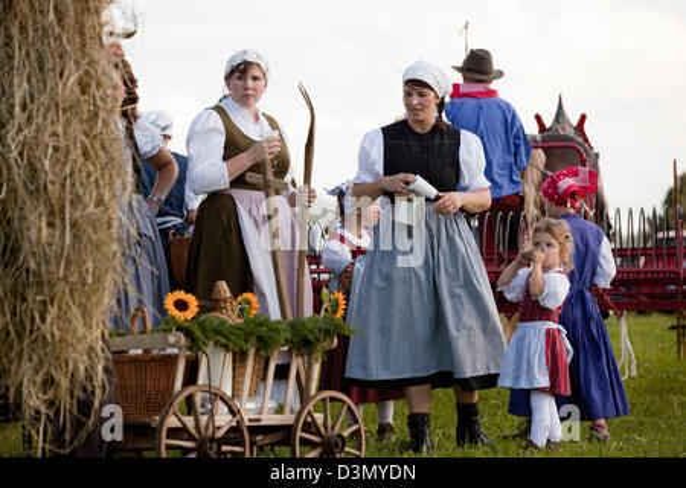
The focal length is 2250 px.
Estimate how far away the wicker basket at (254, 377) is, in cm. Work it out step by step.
Opposite edges: (248, 352), (248, 395)
Real size ≈ 16.8 cm
Size in the image = 395 - 352 = 43 px
Depth = focal length × real size / size in the image = 2250 × 16.8 / 43 = 879.1 cm
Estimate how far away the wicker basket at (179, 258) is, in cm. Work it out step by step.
Opposite edges: (183, 232), (180, 286)
Real size ≈ 28.0 cm
Size in the image = √((183 - 180)² + (286 - 232)²) = 54 px
Depth = focal length × real size / size in the image = 2250 × 28.0 / 54 = 1166.7 cm
